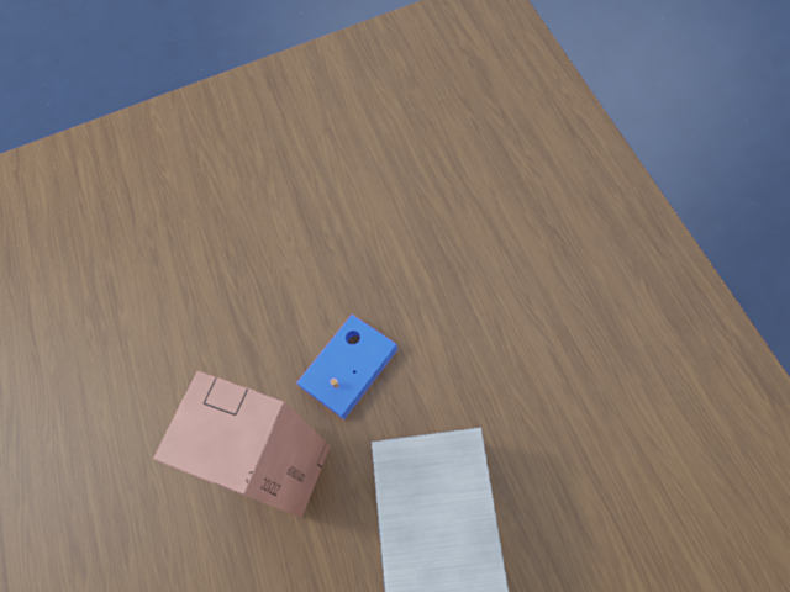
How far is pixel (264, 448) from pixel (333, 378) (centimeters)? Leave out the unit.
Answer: 19.5
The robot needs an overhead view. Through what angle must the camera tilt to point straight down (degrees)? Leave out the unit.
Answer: 25
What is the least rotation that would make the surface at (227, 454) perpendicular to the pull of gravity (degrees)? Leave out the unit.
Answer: 0
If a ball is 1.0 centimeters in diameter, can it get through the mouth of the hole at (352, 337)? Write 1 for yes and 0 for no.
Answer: 1
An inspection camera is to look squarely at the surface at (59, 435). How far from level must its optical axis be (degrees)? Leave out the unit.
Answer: 90
